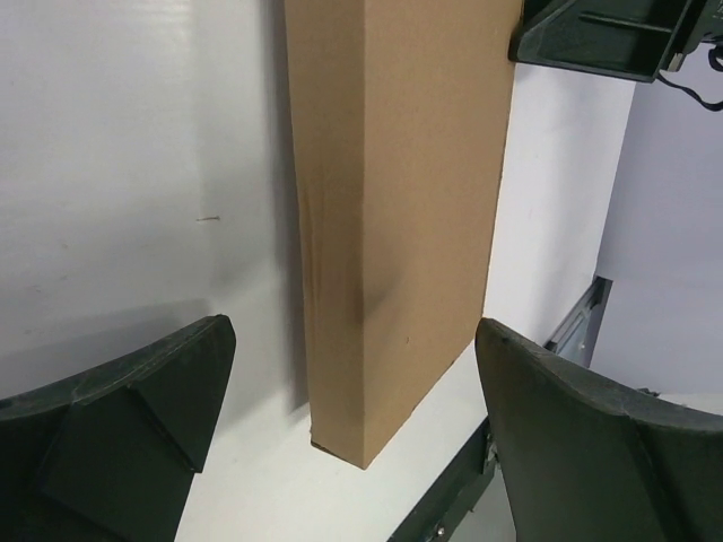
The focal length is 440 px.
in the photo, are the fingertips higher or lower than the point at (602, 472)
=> The fingertips are higher in the photo.
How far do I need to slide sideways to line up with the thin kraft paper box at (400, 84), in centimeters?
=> Just about 1.5cm right.
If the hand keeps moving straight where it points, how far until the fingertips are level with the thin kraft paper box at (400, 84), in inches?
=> It's 2.3in.
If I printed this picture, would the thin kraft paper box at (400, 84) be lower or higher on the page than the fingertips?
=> The thin kraft paper box at (400, 84) is higher in the picture.
